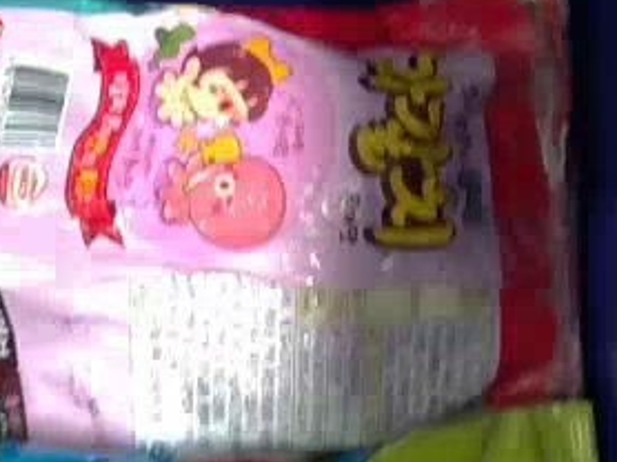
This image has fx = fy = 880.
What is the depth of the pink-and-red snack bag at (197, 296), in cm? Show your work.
True span ≈ 13.5 cm
Endpoints: (188, 6), (203, 456)
Span in the image = √((203 − 188)² + (456 − 6)²) = 450 px
Distance from the camera = focal length × true span / span in the image = 880 × 13.5 / 450 = 26.4 cm
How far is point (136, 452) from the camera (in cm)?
24.5
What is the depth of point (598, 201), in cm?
26.7
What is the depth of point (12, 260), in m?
0.24
